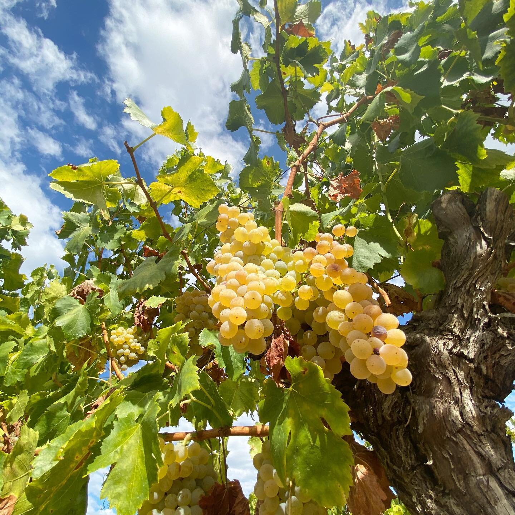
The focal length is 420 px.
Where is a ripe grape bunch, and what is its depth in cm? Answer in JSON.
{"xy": [245, 281], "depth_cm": 44.1}
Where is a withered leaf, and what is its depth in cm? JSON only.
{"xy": [345, 186], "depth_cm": 70.3}
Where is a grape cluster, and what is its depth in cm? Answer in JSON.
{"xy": [303, 301], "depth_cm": 44.4}
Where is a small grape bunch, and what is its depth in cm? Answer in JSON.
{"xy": [195, 315], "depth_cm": 63.2}
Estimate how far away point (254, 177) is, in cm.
67.6
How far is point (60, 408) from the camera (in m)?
0.568
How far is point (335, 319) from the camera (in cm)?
41.0
